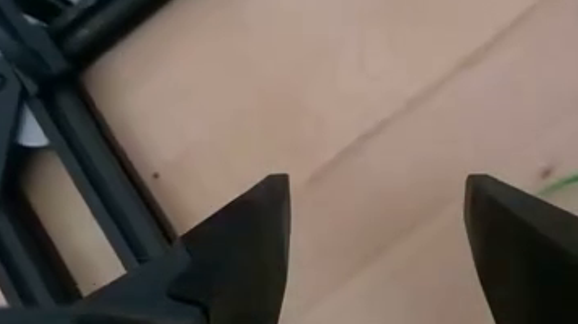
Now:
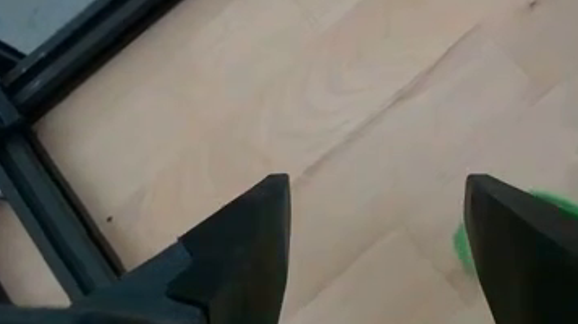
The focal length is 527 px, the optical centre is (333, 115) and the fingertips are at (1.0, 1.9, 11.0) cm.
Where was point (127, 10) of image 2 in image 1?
out of view
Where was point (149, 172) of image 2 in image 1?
[198, 129]
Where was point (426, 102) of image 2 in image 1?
[497, 69]
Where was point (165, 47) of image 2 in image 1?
out of view
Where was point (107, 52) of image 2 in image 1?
[155, 2]
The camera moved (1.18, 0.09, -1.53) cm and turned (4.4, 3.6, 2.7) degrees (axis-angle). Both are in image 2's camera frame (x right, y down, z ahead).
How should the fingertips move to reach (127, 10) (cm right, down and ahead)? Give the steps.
In image 1: out of view, so can't triangulate
Depth by eye ≈ 26.5 cm
Right of the camera = (x − centre x) × depth ÷ focal length = (127 − 333) × 26.5 ÷ 527 = -10.4 cm
Down from the camera = (y − centre y) × depth ÷ focal length = (10 − 115) × 26.5 ÷ 527 = -5.3 cm
Offset = (right, down, depth) − fingertips = (-10.4, -5.3, 26.5) − (1.0, 1.9, 11.0) = (-11.4, -7.2, 15.5) cm
Between the fingers? no
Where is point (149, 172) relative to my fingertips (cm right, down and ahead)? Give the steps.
In image 1: (198, 129)
Lens distortion: small
Without the rotation = (198, 129) rotated by (-4.4, -3.6, -2.7) degrees = (163, 178)
Parallax in x = 163 − 149 = 14 px
Pixels from centre = 163 − 333 = -170 px
Depth = (focal length × move right − pixels from centre × move ahead) ÷ parallax = (527 × 1.18 − (-170) × (-1.53)) ÷ 14 = (621.86 − 260.1) ÷ 14 = 361.76 ÷ 14 = 25.8 cm
Right of the camera = (x − centre x) × depth ÷ focal length = (149 − 333) × 25.8 ÷ 527 = -9.0 cm
Down from the camera = (y − centre y) × depth ÷ focal length = (172 − 115) × 25.8 ÷ 527 = 2.8 cm
Offset = (right, down, depth) − fingertips = (-9.0, 2.8, 25.8) − (1.0, 1.9, 11.0) = (-10.0, 0.9, 14.8) cm
Between the fingers? no
